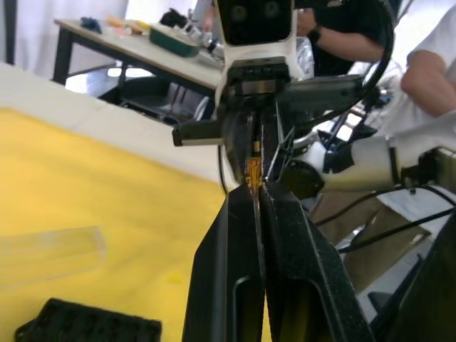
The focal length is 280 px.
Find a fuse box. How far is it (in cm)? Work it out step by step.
Position in the image: (85, 324)
Edges: (33, 319), (152, 319)
Size in pixels = 152 - 33 = 119 px
Physical size ~ 8.2 cm
Depth = focal length * physical size / size in pixels = 280 * 8.2 / 119 = 19.3 cm
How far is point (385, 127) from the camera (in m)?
0.910
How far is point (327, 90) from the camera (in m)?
0.169
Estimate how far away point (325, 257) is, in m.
0.062
